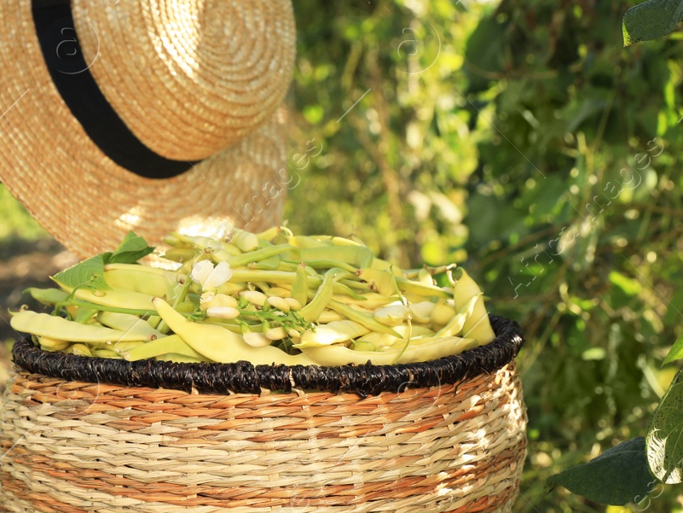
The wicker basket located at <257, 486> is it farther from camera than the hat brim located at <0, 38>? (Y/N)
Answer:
N
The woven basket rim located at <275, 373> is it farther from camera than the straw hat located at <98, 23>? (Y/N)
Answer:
N
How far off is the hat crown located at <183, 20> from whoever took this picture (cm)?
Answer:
The distance from the camera to the hat crown located at <183, 20> is 102.4 cm.
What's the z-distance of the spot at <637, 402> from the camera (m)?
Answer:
The camera sees the spot at <637, 402> at a depth of 1.095 m.
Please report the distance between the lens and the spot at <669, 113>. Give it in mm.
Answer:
From where the picture was taken, the spot at <669, 113> is about 1083 mm away.
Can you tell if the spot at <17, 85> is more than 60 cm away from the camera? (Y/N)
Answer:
Y
